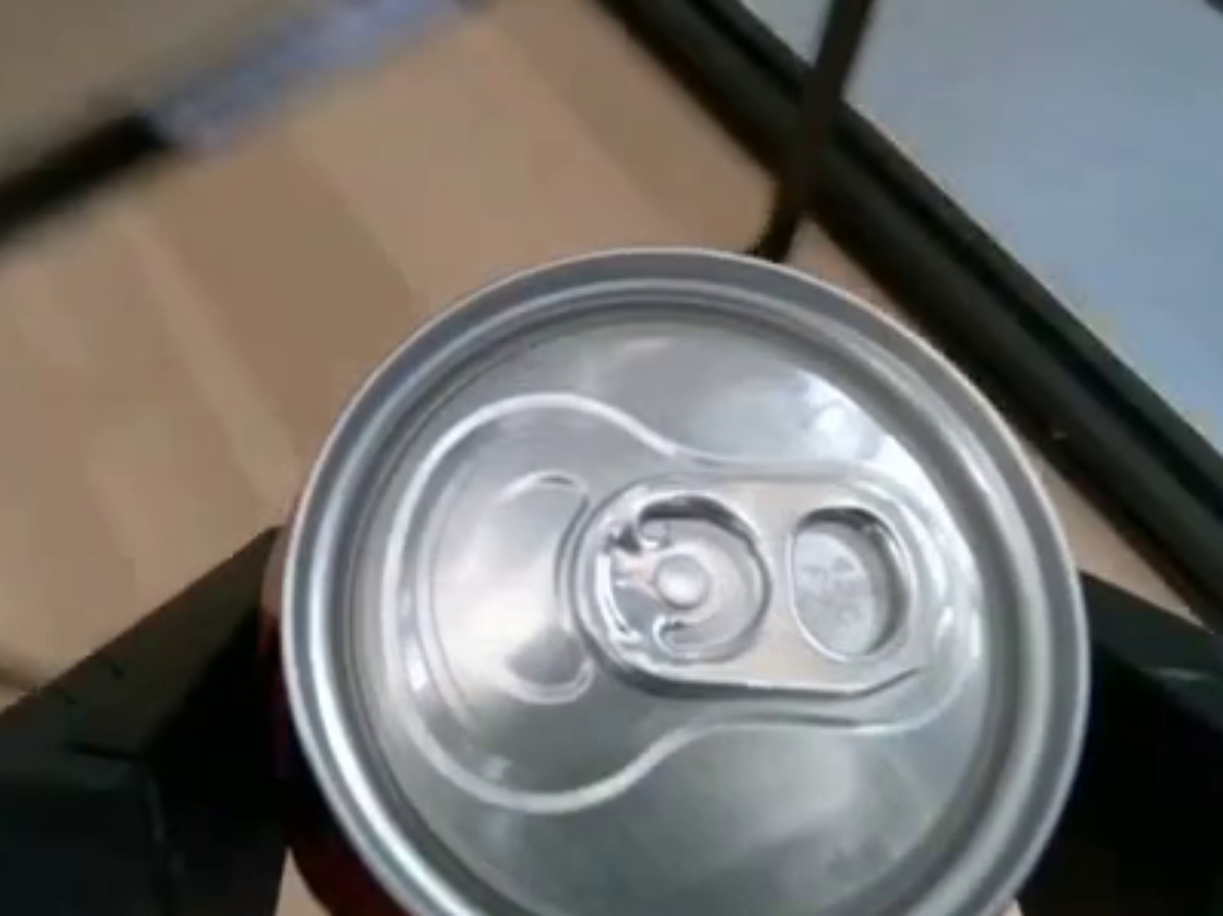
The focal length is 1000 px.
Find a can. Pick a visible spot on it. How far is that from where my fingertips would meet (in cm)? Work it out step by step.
Where the fingertips would meet: at (617, 592), depth ~ 10.9 cm
Can: at (688, 617), depth ~ 6.6 cm
Ahead = object depth - fingertip depth = 6.6 - 10.9 = -4.3 cm
Right of the fingertips ~ 0.1 cm
Down from the fingertips ~ -0.6 cm
Straight-line distance = sqrt(ahead**2 + right**2 + down**2) = sqrt((-4.3)**2 + 0.1**2 + (-0.6)**2) = 4.3 cm
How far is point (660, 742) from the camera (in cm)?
6.5
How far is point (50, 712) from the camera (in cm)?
6.7
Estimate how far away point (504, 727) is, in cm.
6.6
